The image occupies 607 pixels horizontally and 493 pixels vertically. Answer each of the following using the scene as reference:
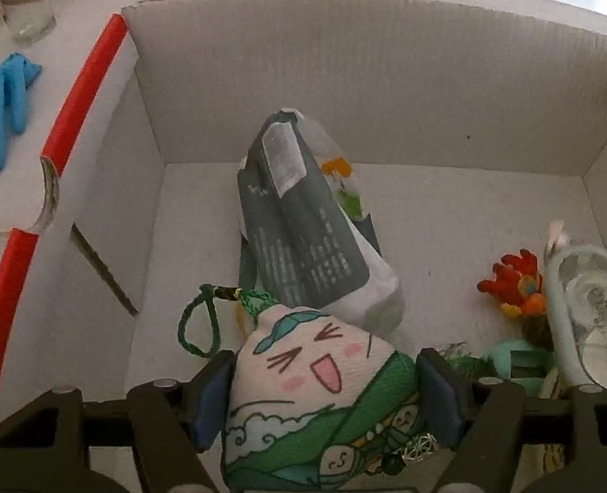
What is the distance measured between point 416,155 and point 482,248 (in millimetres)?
66

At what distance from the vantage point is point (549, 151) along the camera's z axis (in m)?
0.243

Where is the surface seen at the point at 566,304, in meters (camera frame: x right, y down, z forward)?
(0.096, 0.021, 0.149)

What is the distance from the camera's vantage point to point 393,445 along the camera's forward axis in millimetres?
129

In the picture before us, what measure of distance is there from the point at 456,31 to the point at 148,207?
175mm

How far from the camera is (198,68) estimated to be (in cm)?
20.8

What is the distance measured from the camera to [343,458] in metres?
0.120

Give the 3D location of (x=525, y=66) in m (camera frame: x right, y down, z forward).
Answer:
(0.109, -0.090, 0.198)

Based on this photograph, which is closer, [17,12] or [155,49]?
[155,49]

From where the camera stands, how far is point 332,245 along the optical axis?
0.168 m

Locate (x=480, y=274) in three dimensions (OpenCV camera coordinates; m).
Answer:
(0.092, 0.014, 0.228)

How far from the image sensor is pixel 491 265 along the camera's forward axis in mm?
231

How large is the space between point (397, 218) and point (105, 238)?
0.488 feet

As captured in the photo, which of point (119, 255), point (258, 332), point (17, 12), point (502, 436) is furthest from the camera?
point (17, 12)

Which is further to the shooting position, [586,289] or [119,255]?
[119,255]

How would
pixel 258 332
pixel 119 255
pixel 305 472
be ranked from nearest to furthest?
pixel 305 472
pixel 258 332
pixel 119 255

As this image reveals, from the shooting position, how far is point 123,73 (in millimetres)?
179

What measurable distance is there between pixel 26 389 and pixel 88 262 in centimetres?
6.1

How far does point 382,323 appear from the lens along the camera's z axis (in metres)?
0.167

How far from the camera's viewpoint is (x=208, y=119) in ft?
0.769

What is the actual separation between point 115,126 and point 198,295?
0.089 meters

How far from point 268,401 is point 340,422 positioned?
0.021 metres
